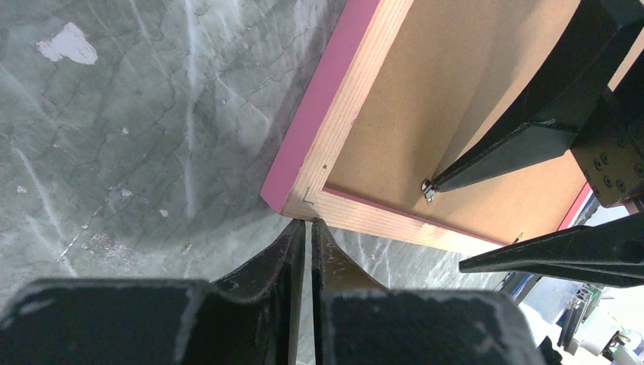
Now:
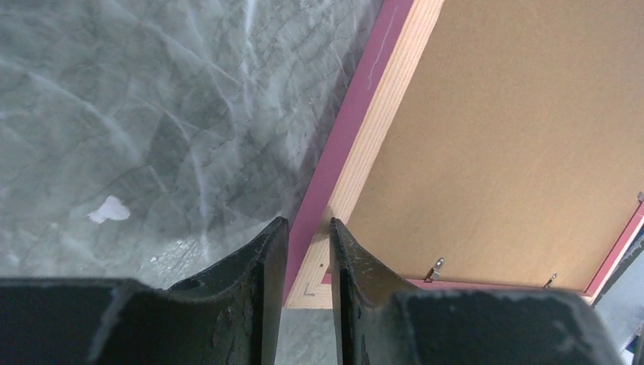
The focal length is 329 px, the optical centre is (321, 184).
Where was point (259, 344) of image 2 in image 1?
on the gripper
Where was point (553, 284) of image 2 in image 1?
[520, 240]
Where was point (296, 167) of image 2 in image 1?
[302, 47]
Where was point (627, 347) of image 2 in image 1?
[557, 322]
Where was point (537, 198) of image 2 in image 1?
hidden
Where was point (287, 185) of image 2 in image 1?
[290, 68]
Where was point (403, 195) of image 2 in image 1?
[407, 109]
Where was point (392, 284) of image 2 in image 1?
on the gripper
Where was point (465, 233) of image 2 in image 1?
hidden
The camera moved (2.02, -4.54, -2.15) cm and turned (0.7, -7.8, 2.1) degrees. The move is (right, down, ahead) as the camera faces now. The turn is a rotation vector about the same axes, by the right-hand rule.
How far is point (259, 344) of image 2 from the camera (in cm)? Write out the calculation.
Same point in image 1: it moves with the camera, so can't triangulate
Depth ≈ 8.3 cm
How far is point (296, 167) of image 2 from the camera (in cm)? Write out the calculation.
Same point in image 1: (302, 47)
Lens distortion: small
Without the rotation = (302, 47) rotated by (-0.7, 7.8, -2.1) degrees = (342, 52)
Shift in y = 52 - 167 = -115 px
Pixels from centre = 52 - 184 = -132 px
Depth = (focal length × move down - pixels from centre × move ahead) / shift = (329 × (-4.54) - (-132) × (-2.15)) / (-115) = (-1493.66 - 283.8) / (-115) = -1777.46 / (-115) = 15.5 cm
